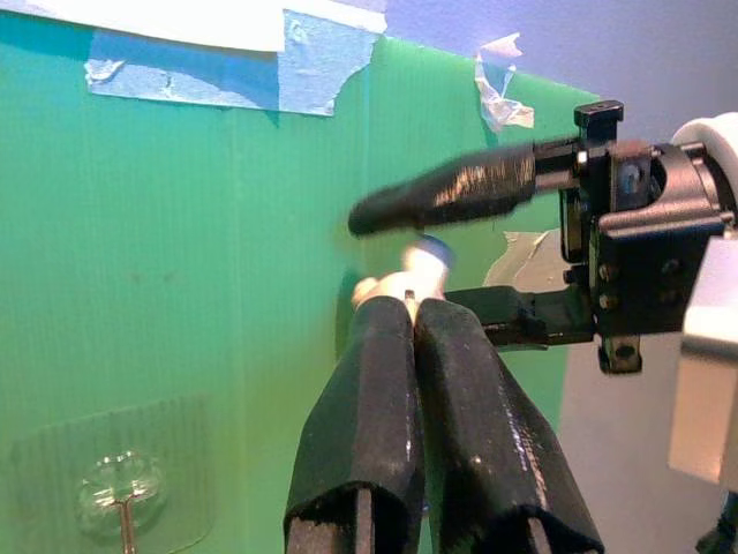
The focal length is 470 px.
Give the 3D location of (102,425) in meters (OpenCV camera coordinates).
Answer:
(-0.091, 0.049, 0.157)

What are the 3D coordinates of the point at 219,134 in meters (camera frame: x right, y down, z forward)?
(-0.052, -0.049, 0.160)

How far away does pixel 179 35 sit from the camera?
0.482 ft

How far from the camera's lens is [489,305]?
0.181 meters

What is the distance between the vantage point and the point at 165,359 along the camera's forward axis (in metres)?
0.164

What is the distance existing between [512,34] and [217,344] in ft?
0.653

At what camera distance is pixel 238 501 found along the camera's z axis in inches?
7.50

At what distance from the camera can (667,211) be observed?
0.418ft

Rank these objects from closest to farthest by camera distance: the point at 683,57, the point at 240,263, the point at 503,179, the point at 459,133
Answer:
the point at 503,179
the point at 240,263
the point at 459,133
the point at 683,57

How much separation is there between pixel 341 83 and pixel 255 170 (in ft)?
0.161

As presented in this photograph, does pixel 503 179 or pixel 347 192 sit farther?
pixel 347 192

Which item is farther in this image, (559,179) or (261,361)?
(261,361)

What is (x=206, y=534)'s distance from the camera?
7.30 inches

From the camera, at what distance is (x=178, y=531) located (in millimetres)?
178

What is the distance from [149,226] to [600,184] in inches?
5.62

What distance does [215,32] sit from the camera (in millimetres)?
153

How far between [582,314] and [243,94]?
5.55 inches

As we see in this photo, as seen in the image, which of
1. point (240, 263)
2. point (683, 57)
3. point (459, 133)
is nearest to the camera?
point (240, 263)

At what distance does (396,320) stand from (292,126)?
0.115 metres

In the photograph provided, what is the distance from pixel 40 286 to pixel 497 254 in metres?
0.199

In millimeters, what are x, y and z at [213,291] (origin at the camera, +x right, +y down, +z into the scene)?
(-57, 5, 169)

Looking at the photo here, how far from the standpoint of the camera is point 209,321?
0.170 metres

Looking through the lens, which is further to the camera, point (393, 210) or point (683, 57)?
point (683, 57)
